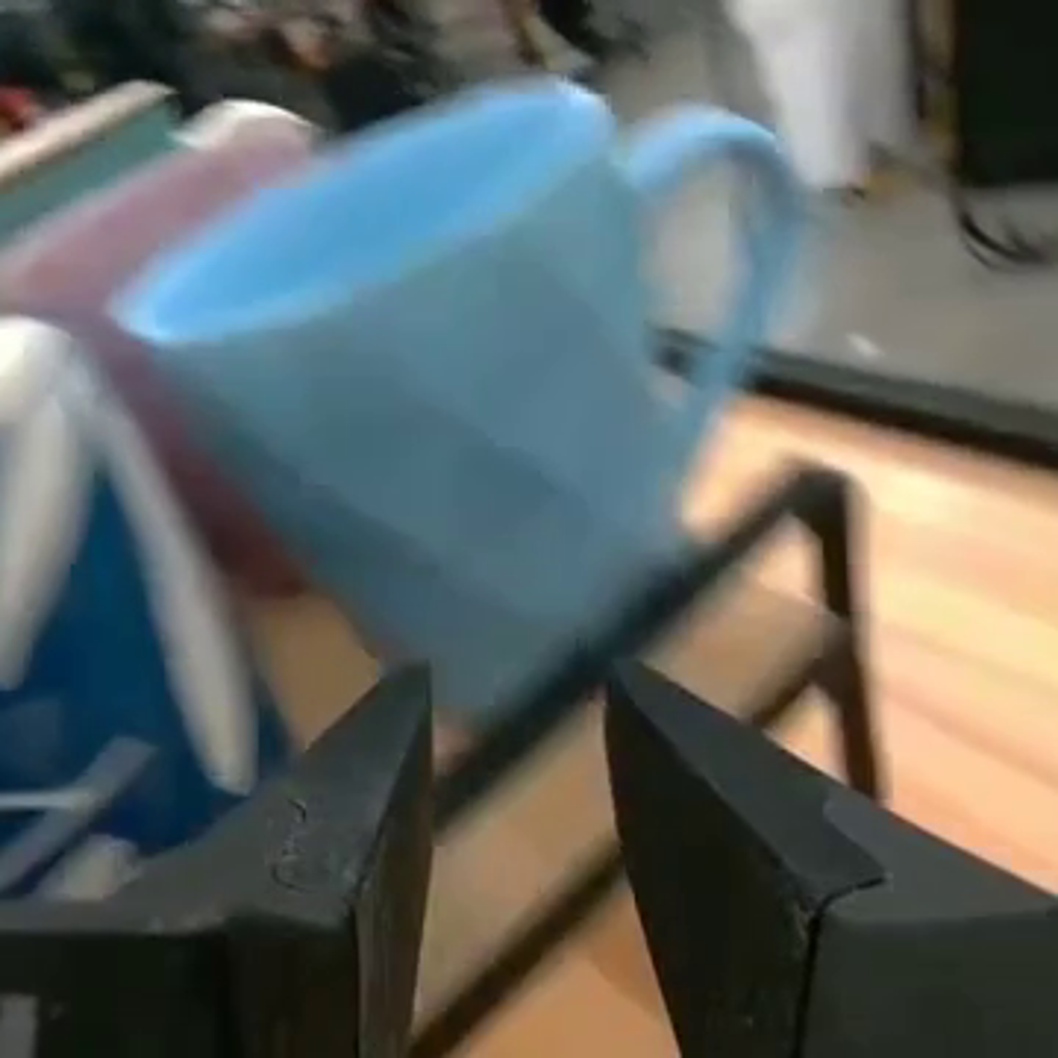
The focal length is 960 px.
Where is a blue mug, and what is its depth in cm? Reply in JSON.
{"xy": [398, 333], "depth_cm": 13.3}
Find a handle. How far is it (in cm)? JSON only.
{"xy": [697, 133], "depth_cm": 17.0}
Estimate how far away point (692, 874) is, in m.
0.08
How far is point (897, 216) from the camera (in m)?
2.47
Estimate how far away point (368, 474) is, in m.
0.15
